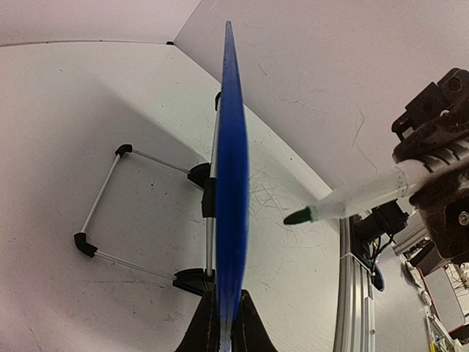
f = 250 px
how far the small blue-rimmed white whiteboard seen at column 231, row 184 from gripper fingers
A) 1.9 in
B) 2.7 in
B

